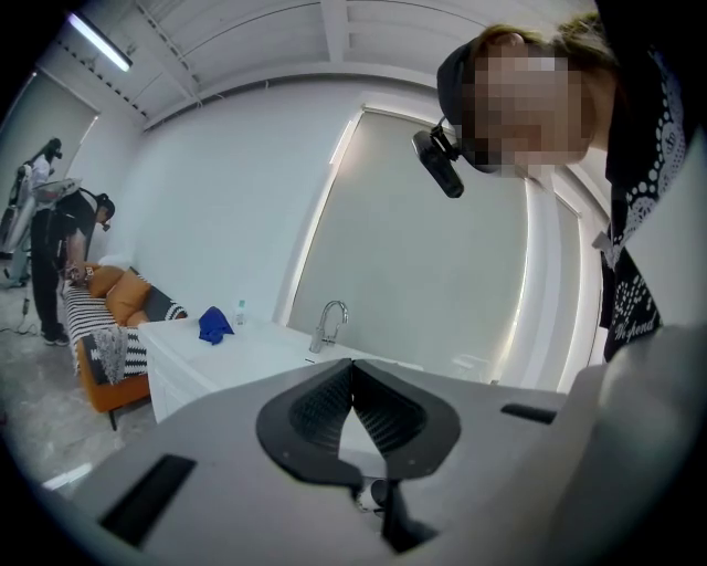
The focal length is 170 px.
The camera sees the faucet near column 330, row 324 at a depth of 920 millimeters.
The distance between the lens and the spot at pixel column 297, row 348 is 675 millimeters.
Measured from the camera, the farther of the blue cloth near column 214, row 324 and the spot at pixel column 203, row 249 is the spot at pixel column 203, row 249.
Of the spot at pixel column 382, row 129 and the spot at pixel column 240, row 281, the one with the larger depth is the spot at pixel column 382, row 129.
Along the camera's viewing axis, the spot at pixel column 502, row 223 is 920 millimeters out.
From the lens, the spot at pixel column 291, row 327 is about 930 millimeters away.
